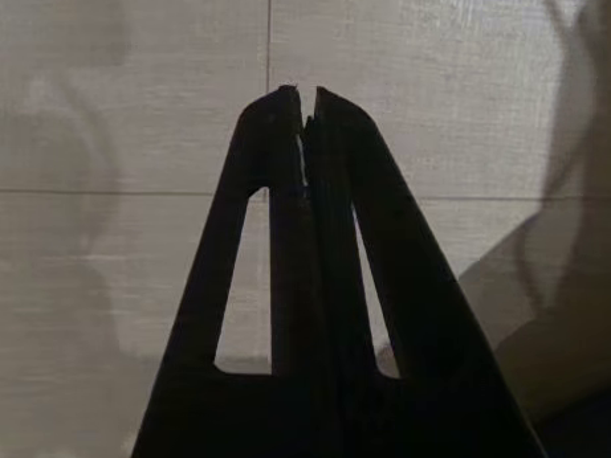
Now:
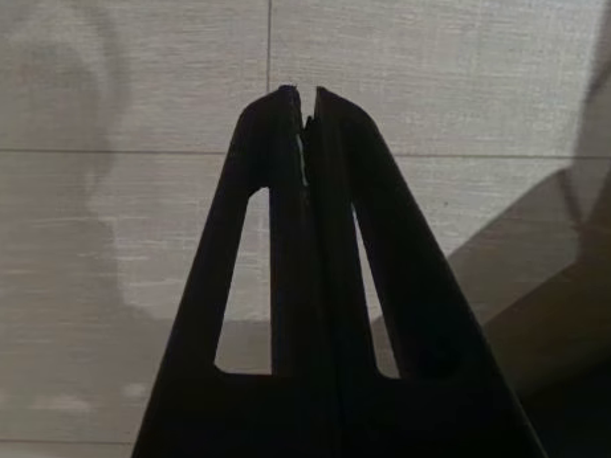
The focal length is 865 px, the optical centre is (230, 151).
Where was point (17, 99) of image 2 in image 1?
[34, 143]
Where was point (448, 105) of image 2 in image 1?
[433, 149]
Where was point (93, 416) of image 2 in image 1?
[97, 454]
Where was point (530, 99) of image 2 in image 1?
[509, 145]
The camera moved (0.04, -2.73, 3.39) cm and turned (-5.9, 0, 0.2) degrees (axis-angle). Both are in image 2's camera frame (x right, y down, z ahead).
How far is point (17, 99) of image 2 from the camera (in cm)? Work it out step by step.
Same point in image 1: (34, 143)
Lens distortion: small
Without the rotation = (34, 143) rotated by (5.9, 0, -0.2) degrees = (33, 54)
Shift in y = 54 - 99 = -45 px
Pixels from centre = 54 - 151 = -97 px
Depth = (focal length × move down - pixels from centre × move ahead) / shift = (865 × (-2.73) - (-97) × 3.39) / (-45) = (-2361.45 - (-328.83)) / (-45) = -2032.62 / (-45) = 45.2 cm
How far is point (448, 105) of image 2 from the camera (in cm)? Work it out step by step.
Same point in image 1: (433, 149)
Lens distortion: small
Without the rotation = (433, 149) rotated by (5.9, 0, -0.2) degrees = (434, 59)
Shift in y = 59 - 105 = -46 px
Pixels from centre = 59 - 151 = -92 px
Depth = (focal length × move down - pixels from centre × move ahead) / shift = (865 × (-2.73) - (-92) × 3.39) / (-46) = (-2361.45 - (-311.88)) / (-46) = -2049.57 / (-46) = 44.6 cm
